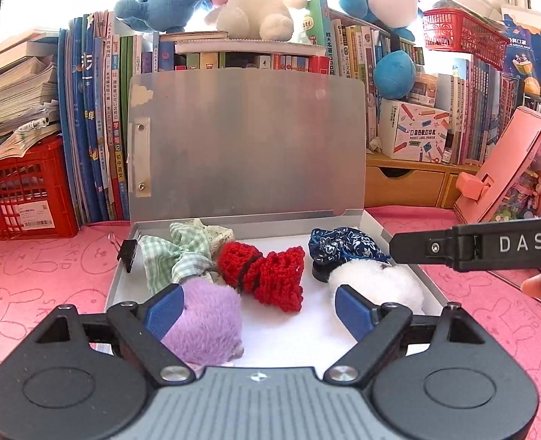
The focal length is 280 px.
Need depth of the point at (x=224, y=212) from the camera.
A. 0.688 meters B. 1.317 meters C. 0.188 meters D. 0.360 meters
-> D. 0.360 meters
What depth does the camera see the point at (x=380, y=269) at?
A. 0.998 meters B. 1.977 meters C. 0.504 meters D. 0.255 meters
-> D. 0.255 meters
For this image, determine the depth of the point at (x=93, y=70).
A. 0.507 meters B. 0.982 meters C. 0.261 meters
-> C. 0.261 meters
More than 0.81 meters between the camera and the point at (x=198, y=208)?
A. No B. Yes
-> A. No
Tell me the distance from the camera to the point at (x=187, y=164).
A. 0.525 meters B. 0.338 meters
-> B. 0.338 meters
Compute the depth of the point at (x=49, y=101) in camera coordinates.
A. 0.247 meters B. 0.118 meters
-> A. 0.247 meters
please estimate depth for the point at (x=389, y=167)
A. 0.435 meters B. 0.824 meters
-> A. 0.435 meters
